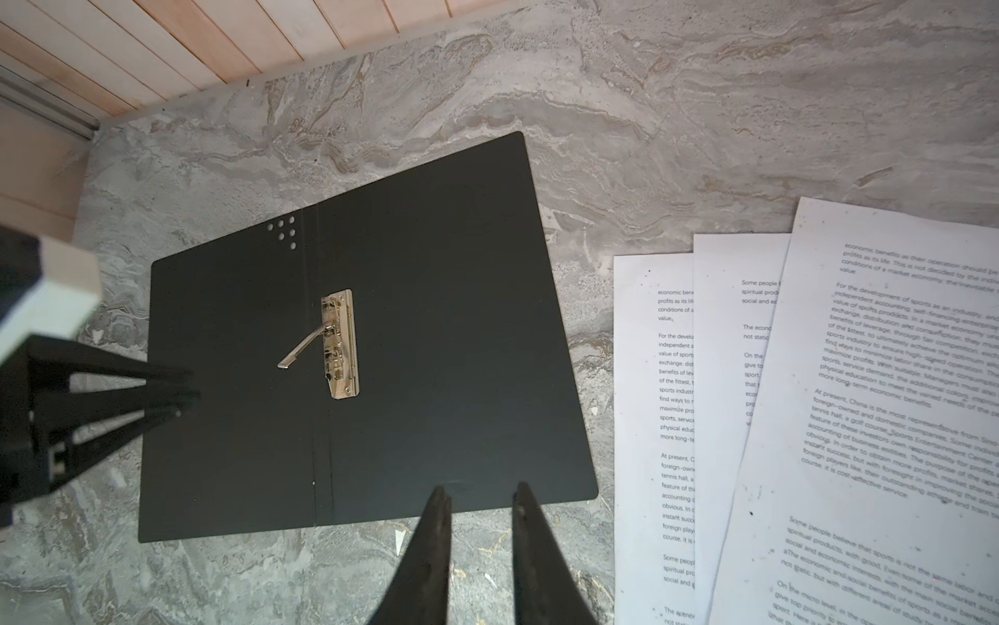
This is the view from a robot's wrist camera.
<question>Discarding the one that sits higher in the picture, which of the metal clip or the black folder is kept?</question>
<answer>the black folder</answer>
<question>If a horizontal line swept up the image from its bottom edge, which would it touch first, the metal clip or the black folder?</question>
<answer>the black folder</answer>
